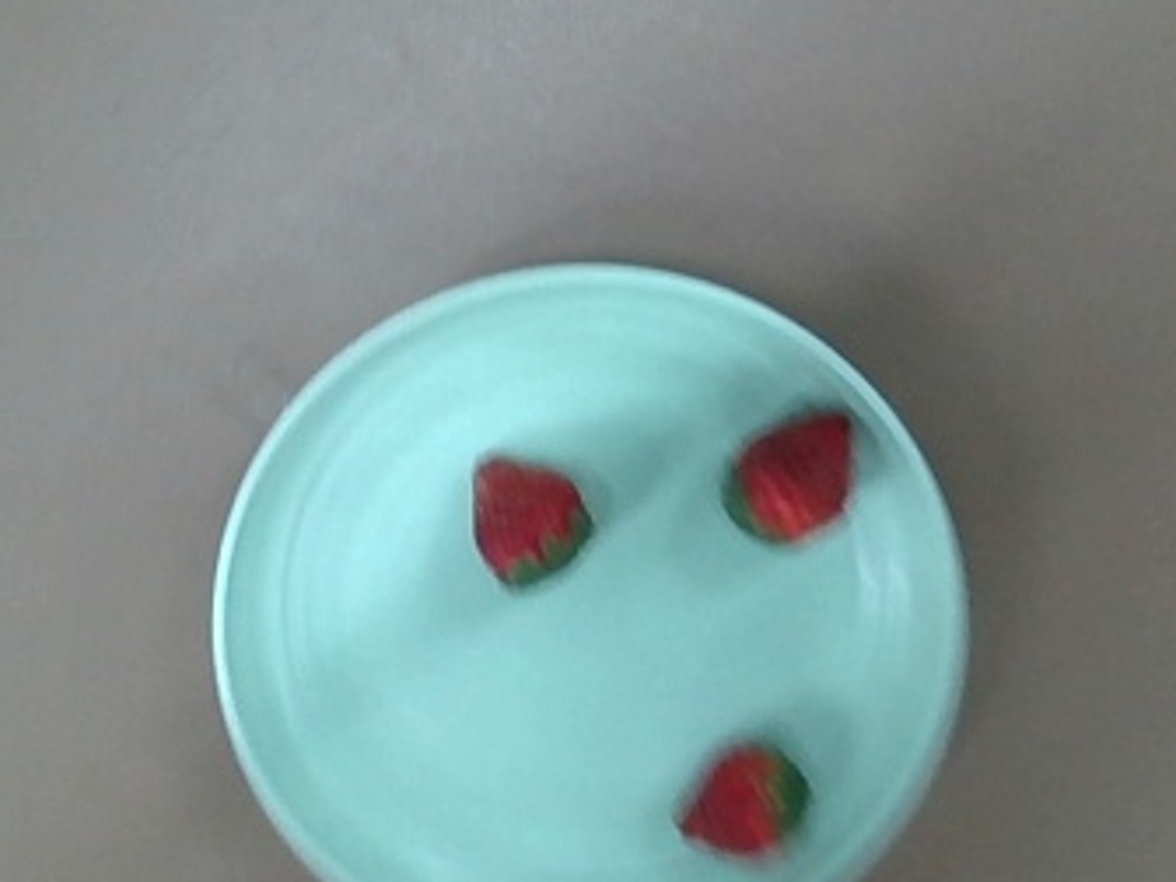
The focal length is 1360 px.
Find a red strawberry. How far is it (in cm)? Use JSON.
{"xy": [533, 519], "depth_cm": 34.9}
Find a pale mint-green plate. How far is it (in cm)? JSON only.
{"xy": [470, 754], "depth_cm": 38.4}
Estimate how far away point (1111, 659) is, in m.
0.39
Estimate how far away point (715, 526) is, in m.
0.37
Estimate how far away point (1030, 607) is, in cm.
38.6
